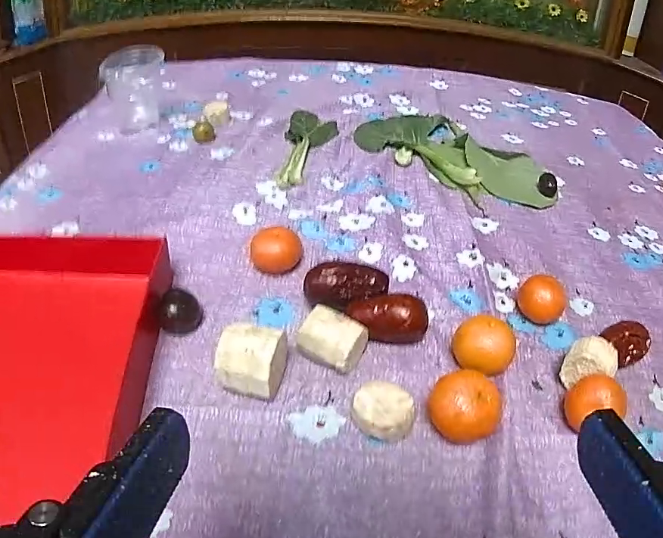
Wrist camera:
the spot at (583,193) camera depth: 17 inches.
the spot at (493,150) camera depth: 18 inches.
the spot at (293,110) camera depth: 21 inches.
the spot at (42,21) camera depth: 43 inches.
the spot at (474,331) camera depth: 9 inches.
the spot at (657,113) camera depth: 47 inches.
